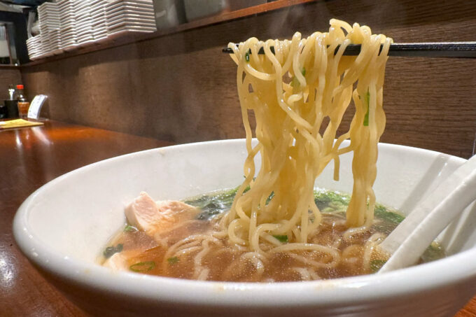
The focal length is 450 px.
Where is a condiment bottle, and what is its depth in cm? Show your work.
Location: (22, 101)
Edge pixels: (19, 85), (24, 117)
Size in pixels = √((24 - 19)² + (117 - 85)²) = 32 px
Real size ≈ 14.5 cm
Distance from the camera = focal length × real size / size in pixels = 450 × 14.5 / 32 = 203.9 cm
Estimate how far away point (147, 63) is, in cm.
108.0
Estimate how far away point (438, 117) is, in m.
0.57
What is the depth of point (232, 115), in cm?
85.9
